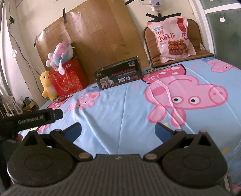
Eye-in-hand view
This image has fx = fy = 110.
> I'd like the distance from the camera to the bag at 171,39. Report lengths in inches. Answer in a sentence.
The distance between the lens and the bag at 171,39 is 17.3 inches.
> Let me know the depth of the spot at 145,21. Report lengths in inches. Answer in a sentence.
The camera is separated from the spot at 145,21 by 20.0 inches.
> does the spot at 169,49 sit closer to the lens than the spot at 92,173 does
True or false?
false
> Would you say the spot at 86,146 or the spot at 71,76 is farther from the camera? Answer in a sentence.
Of the spot at 86,146 and the spot at 71,76, the one with the larger depth is the spot at 71,76.
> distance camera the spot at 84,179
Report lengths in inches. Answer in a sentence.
From the lens, the spot at 84,179 is about 1.5 inches away.
